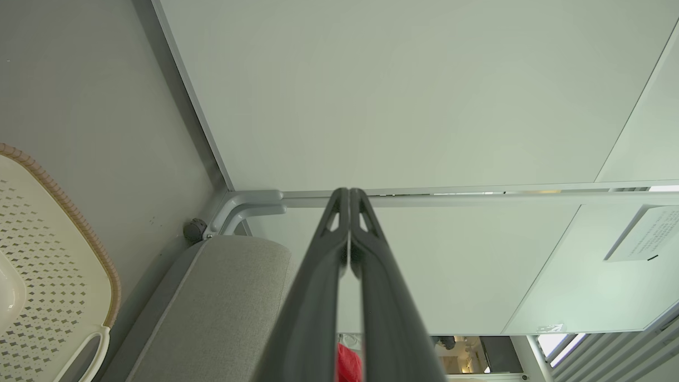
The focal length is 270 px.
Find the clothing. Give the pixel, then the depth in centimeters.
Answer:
[348,371], 56.6 centimeters

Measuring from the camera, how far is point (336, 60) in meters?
0.626

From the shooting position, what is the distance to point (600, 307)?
1.239 m

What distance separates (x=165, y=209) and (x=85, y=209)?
21.4cm

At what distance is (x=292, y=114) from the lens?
0.716 metres

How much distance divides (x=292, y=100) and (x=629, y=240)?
4.136ft

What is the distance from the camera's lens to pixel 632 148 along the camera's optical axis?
71.6 centimetres

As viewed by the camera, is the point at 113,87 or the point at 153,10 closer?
the point at 113,87

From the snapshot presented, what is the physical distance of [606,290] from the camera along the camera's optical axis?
1.150m

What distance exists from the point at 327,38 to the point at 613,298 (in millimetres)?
1636

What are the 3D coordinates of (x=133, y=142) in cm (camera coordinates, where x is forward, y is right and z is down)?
(60.2, -46.7, -11.0)

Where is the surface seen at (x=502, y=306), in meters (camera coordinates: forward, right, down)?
(1.247, 0.753, 0.530)

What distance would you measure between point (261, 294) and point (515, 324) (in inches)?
53.91

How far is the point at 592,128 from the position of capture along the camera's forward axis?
2.246ft

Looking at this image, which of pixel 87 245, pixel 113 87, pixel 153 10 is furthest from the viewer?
pixel 153 10

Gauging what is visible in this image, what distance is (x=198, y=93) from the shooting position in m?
0.689

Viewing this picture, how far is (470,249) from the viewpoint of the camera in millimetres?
1018

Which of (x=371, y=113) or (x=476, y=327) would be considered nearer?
(x=371, y=113)
